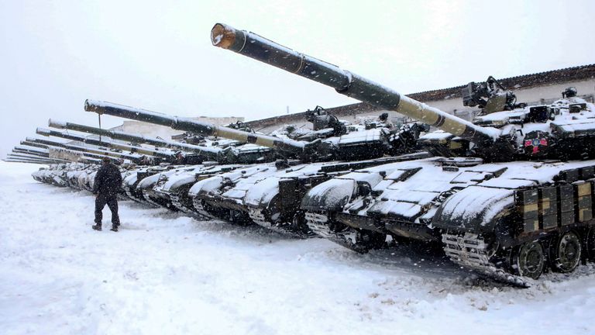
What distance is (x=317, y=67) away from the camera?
4434 millimetres

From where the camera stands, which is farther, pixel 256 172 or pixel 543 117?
pixel 256 172

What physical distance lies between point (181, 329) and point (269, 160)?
7560 millimetres

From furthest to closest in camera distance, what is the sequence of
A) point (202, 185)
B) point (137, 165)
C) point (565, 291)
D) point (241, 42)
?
1. point (137, 165)
2. point (202, 185)
3. point (565, 291)
4. point (241, 42)

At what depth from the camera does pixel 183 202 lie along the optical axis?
10188 millimetres

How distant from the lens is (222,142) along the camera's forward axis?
14.1m

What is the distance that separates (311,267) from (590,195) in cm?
327

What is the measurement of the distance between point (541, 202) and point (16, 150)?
29.1 metres

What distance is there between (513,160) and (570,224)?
1.28 metres

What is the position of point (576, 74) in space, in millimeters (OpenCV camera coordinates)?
(8220, -2732, 14555)

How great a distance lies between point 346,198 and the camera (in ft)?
20.5

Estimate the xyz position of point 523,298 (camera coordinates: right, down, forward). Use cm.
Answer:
(218, 126, 475)

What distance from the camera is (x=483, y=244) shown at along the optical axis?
14.9 feet

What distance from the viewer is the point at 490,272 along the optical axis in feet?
16.0

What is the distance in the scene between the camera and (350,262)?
21.1 ft

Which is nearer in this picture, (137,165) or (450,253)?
(450,253)

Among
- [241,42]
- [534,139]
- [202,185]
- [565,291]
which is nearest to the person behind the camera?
[241,42]

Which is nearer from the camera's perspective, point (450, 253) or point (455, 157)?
point (450, 253)

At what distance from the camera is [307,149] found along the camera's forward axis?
9250 millimetres

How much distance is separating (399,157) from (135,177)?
330 inches

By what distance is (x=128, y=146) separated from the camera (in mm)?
15570

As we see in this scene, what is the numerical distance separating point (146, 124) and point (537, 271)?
121 ft

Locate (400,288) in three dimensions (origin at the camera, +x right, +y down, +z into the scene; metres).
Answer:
(1.09, 1.27, 5.19)
